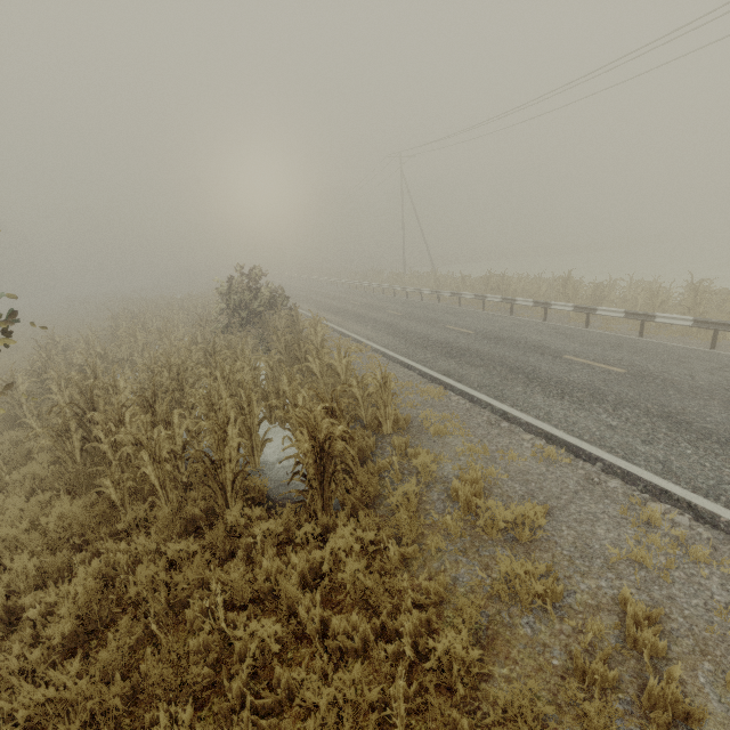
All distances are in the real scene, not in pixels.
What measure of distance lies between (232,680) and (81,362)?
13.6 meters

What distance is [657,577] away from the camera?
414 cm

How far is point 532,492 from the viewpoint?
5.69 meters

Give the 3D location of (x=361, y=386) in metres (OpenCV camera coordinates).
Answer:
(-0.08, 0.43, 7.42)

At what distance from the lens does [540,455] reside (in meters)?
6.60

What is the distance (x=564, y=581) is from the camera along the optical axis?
4.21 metres

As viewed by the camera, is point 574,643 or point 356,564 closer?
point 574,643

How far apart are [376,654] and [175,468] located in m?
4.68

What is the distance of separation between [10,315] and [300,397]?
4754mm

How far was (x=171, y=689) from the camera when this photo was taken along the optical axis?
3.44 metres

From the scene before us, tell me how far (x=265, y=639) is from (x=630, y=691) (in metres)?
3.37

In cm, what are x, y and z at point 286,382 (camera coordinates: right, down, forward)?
(-186, 42, 867)

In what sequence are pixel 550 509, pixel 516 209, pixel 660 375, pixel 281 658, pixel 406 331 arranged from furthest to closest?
pixel 516 209 > pixel 406 331 > pixel 660 375 > pixel 550 509 > pixel 281 658

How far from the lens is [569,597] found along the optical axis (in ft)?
13.2

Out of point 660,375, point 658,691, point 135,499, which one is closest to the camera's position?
point 658,691

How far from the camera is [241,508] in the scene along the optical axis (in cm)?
562

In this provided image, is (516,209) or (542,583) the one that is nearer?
(542,583)

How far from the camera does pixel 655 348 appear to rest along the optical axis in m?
10.9

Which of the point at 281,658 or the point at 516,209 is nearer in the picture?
the point at 281,658

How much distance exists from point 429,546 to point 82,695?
3.77 m

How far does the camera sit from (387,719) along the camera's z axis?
3076mm

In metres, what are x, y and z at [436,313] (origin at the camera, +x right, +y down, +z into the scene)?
(3.74, -2.73, 19.17)

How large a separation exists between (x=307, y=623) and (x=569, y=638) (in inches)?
103
